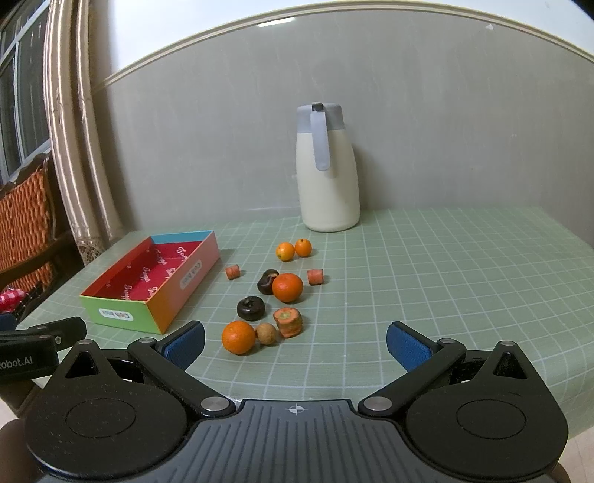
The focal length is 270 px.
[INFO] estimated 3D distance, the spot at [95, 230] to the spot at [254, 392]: 802 mm
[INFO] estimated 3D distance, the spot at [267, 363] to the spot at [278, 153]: 534 mm
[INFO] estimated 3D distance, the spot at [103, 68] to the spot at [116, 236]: 607 mm
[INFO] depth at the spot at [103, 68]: 623 mm
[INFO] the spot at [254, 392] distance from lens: 250 mm
